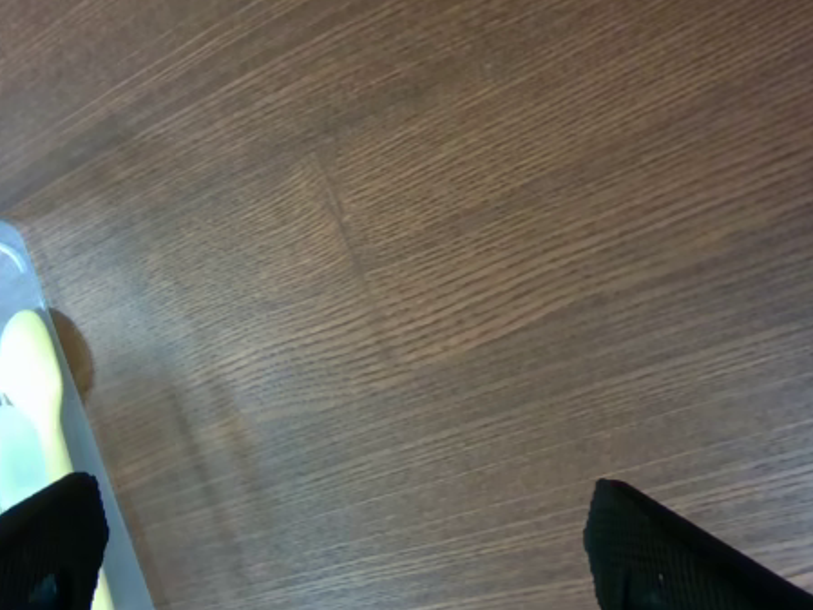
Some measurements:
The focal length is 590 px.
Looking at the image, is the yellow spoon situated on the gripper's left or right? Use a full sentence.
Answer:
Compared with the jaws, the yellow spoon is off to the left.
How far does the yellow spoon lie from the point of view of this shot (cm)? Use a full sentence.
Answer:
The camera is separated from the yellow spoon by 28.7 cm.
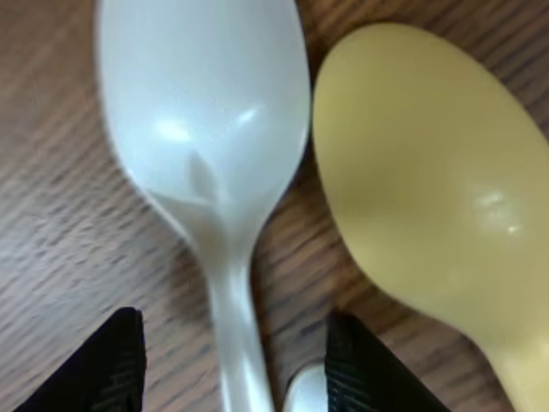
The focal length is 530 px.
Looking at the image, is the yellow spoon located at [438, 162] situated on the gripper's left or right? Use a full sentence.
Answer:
Compared with the jaws, the yellow spoon is off to the right.
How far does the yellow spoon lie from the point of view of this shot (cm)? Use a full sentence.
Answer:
The camera is separated from the yellow spoon by 7.7 cm.
